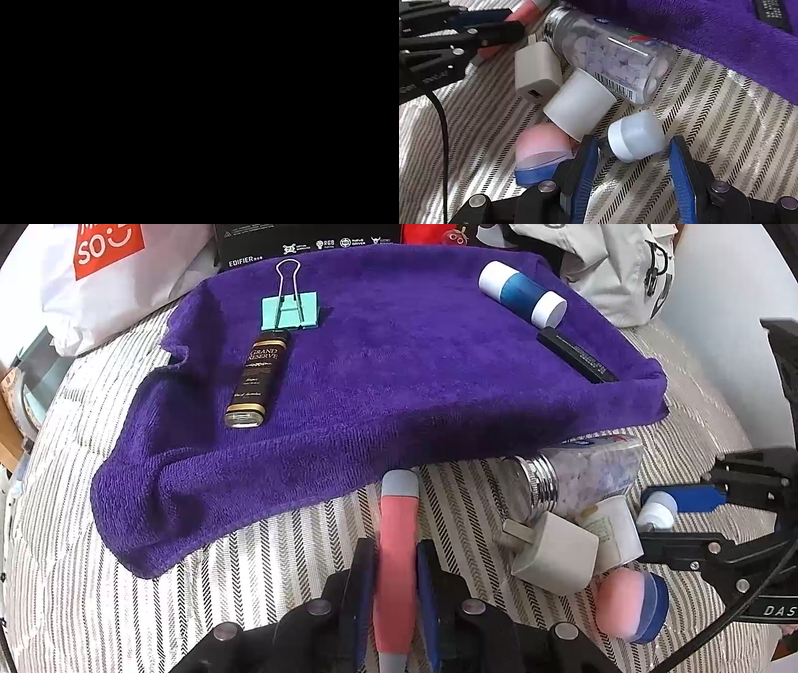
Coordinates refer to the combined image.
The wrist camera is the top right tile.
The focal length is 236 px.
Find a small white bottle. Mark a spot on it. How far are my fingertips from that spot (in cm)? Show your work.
Where the fingertips would meet: pixel (635, 146), depth ≈ 12.9 cm
Small white bottle: pixel (636, 134), depth ≈ 11.0 cm
Ahead = object depth - fingertip depth = 11.0 - 12.9 = -1.9 cm
Right of the fingertips ≈ 0.0 cm
Down from the fingertips ≈ -1.1 cm
Total distance = √(ahead² + right² + down²) = √((-1.9)² + 0.0² + (-1.1)²) = 2.2 cm
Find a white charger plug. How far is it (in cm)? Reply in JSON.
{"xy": [535, 70], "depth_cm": 13.0}
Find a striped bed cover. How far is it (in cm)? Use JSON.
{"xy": [762, 184], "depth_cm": 10.8}
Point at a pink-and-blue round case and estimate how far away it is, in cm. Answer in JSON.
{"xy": [542, 147], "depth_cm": 11.8}
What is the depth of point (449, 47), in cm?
11.6
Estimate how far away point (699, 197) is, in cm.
7.2
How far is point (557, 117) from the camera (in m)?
0.116
